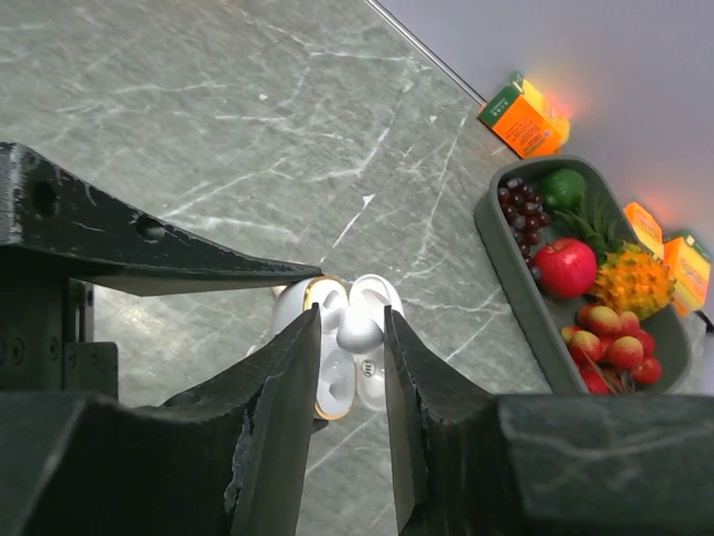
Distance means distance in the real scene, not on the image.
Point (59, 95) and point (690, 428) are 54.2 cm apart.
The vector from point (630, 69) to point (251, 465) has a length of 72.4 cm.
For point (690, 428) versus point (630, 69), closer to the camera is point (690, 428).
By my estimate, point (59, 95) is 42.7 cm from the camera.
Straight-line distance, point (426, 72) to point (200, 130): 37.4 cm.
Comparing how far point (251, 465) and point (426, 72) are from the camera, the nearer is point (251, 465).
